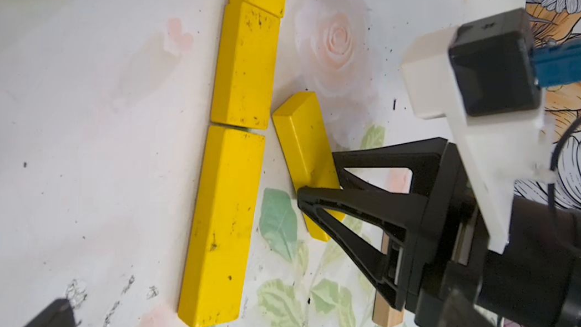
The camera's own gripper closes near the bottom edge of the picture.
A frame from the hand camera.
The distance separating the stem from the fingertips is 12 centimetres.
